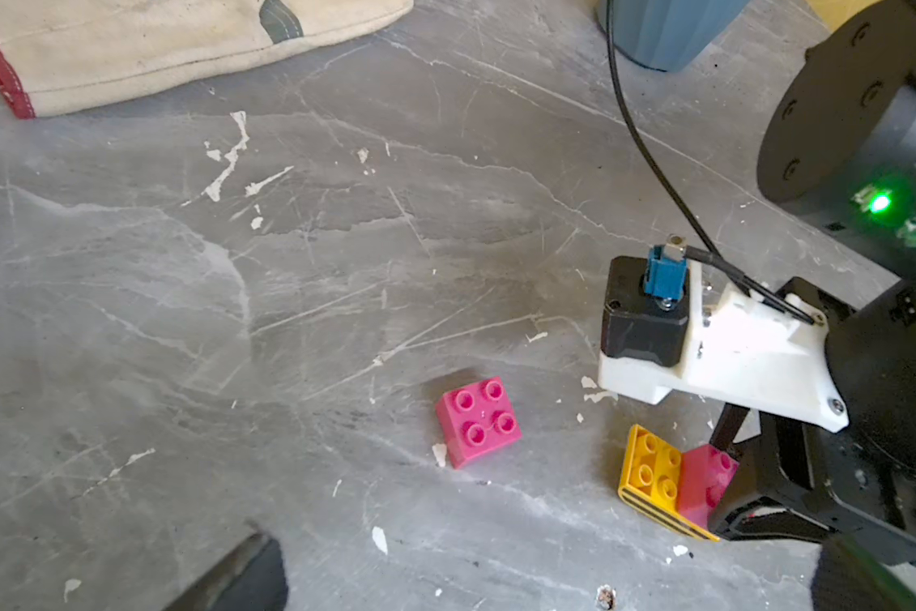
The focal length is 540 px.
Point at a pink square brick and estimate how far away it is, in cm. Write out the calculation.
Position in the image: (479, 420)
Edge pixels: (444, 433), (511, 407)
Apparent size = sqrt((511 - 444)**2 + (433 - 407)**2) = 72 px
True size ~ 3.4 cm
Distance = focal length * true size / apparent size = 540 * 3.4 / 72 = 25.5 cm
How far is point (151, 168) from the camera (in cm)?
27.5
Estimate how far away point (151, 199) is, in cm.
26.8
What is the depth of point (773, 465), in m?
0.21
